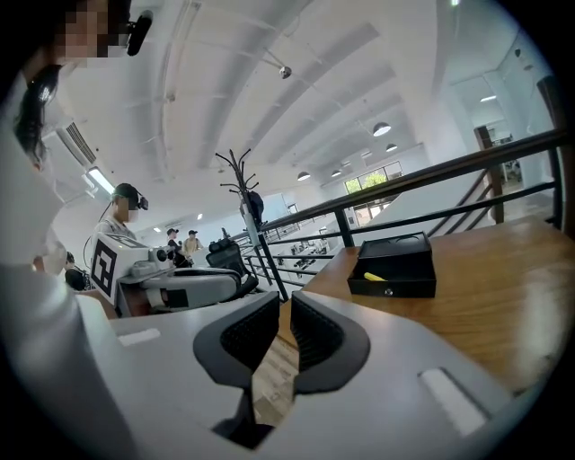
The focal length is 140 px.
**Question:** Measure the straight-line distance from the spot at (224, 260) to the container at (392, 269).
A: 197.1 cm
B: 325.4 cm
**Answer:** A: 197.1 cm

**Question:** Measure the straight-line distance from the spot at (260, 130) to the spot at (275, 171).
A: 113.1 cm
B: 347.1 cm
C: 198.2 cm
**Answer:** C: 198.2 cm

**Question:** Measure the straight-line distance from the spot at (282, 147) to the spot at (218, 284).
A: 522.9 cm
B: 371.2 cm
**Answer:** A: 522.9 cm

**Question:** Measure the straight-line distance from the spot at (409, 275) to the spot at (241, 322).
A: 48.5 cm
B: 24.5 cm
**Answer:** A: 48.5 cm

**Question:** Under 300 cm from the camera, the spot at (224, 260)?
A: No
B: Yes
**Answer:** B: Yes

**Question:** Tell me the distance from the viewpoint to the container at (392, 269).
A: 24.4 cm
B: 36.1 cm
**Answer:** B: 36.1 cm

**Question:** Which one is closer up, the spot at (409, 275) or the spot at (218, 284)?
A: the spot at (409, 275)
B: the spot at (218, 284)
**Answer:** B: the spot at (218, 284)

